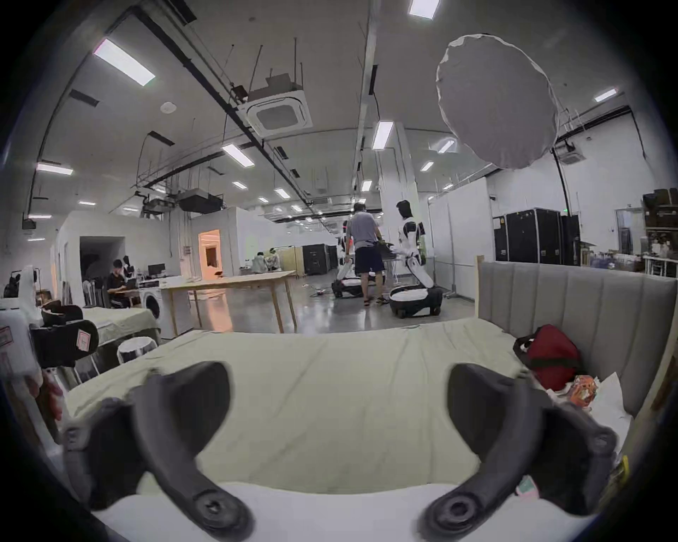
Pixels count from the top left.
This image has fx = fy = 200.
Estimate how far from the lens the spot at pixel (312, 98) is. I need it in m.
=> Roughly 3.74 meters.
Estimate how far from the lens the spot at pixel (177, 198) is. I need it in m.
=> Roughly 5.01 meters.
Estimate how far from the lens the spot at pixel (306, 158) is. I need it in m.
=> Roughly 7.02 meters.
